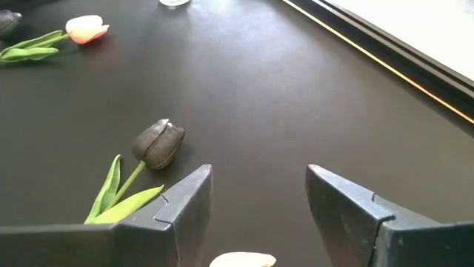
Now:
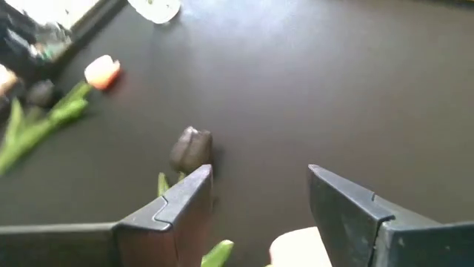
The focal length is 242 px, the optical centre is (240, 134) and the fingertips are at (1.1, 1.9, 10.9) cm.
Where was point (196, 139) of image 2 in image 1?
[168, 132]
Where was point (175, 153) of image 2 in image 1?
[142, 140]
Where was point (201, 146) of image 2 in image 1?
[173, 141]
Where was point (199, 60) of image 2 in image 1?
[194, 56]
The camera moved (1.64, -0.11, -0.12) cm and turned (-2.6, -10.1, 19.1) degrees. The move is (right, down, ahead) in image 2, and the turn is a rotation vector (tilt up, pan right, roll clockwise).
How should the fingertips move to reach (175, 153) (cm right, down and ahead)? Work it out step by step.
Same point in image 1: (142, 140)
Lens distortion: small
With the camera's turn undone = (142, 140) rotated by (2.6, 10.1, -19.1) degrees = (193, 152)
Shift in x = 193 − 175 = 18 px
Pixels from centre = 193 − 240 = -47 px
Depth = (focal length × move right − pixels from centre × move ahead) / shift = (242 × 1.64 − (-47) × (-0.12)) / 18 = (396.88 − 5.64) / 18 = 391.24 / 18 = 21.7 cm
Right of the camera = (x − centre x) × depth / focal length = (175 − 240) × 21.7 / 242 = -5.8 cm
Down from the camera = (y − centre y) × depth / focal length = (153 − 134) × 21.7 / 242 = 1.7 cm
Offset = (right, down, depth) − fingertips = (-5.8, 1.7, 21.7) − (1.1, 1.9, 10.9) = (-6.9, -0.2, 10.8) cm
Between the fingers? no
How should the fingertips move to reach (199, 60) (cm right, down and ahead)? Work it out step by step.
Same point in image 1: (194, 56)
Lens distortion: small
With the camera's turn undone = (194, 56) rotated by (2.6, 10.1, -19.1) degrees = (212, 58)
Shift in x = 212 − 199 = 13 px
Pixels from centre = 212 − 240 = -28 px
Depth = (focal length × move right − pixels from centre × move ahead) / shift = (242 × 1.64 − (-28) × (-0.12)) / 13 = (396.88 − 3.36) / 13 = 393.52 / 13 = 30.3 cm
Right of the camera = (x − centre x) × depth / focal length = (199 − 240) × 30.3 / 242 = -5.1 cm
Down from the camera = (y − centre y) × depth / focal length = (60 − 134) × 30.3 / 242 = -9.3 cm
Offset = (right, down, depth) − fingertips = (-5.1, -9.3, 30.3) − (1.1, 1.9, 10.9) = (-6.2, -11.2, 19.4) cm
Between the fingers? no
